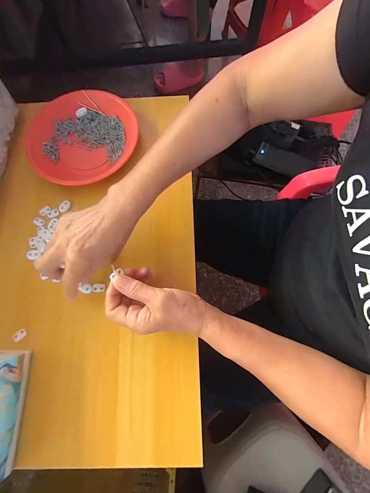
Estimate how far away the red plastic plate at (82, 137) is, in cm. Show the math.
Opposite edges: (25, 137), (138, 137)
Physical size ~ 20.8 cm
Size in the image = 138 - 25 = 113 px
Focal length ~ 220 px
Depth = focal length * physical size / size in the image = 220 * 20.8 / 113 = 40.5 cm
